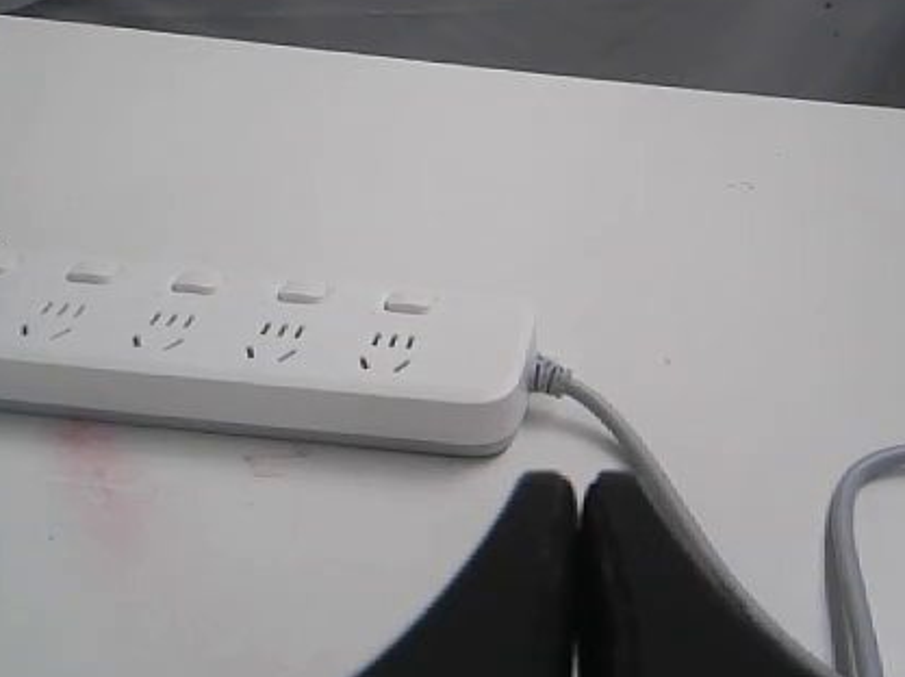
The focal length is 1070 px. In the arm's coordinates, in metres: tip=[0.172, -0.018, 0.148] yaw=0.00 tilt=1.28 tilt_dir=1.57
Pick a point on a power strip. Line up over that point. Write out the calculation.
Power strip: pixel (48, 333)
Where the gripper would land: below the picture
Gap right in the picture: about -0.185 m
Gap up in the picture: about 0.237 m
Picture right, in the arm's axes = (cos(yaw), sin(yaw)) = (cos(0.00), sin(0.00)) = (1.000, 0.000)
Picture up, in the arm's axes = (-sin(yaw), cos(yaw)) = (0.000, 1.000)
Move = gap right * picture right + gap up * picture up = -0.185 * (1.000, 0.000) + 0.237 * (0.000, 1.000) = (-0.185, 0.237) m
New position = tip + move = (0.172, -0.018) + (-0.185, 0.237) = (-0.013, 0.219) m
Distance to move = sqrt((-0.185)^2 + 0.237^2) = 0.301 m
Lined up before the move (within 0.02 m)? 0.301 >= 0.02, so no
